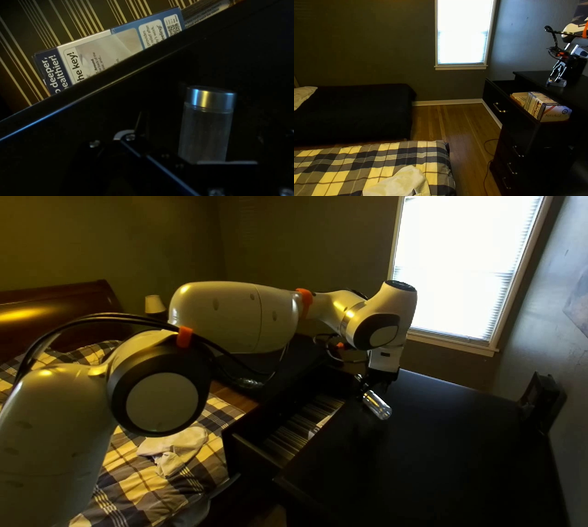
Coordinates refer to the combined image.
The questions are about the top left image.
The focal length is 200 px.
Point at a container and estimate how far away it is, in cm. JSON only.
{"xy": [206, 130], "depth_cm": 16.2}
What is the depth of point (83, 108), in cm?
18.9
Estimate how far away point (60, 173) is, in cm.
19.8
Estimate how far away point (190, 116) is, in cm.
16.6
